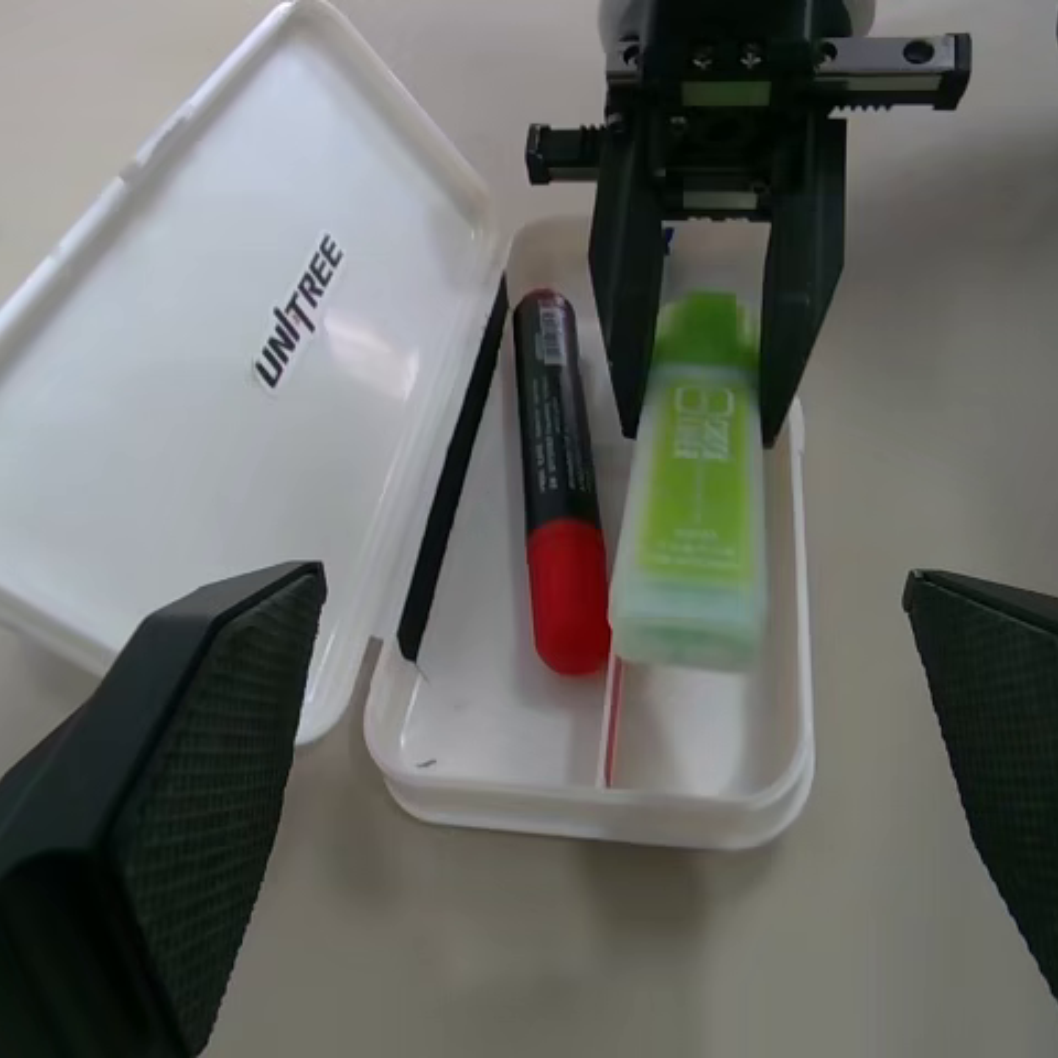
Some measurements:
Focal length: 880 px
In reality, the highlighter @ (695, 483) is 2.6 centimeters wide.
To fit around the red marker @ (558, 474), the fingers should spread 1.8 centimeters.
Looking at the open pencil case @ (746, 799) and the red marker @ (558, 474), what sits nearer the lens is the open pencil case.
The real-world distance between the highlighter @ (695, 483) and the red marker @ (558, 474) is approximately 5.4 centimeters.
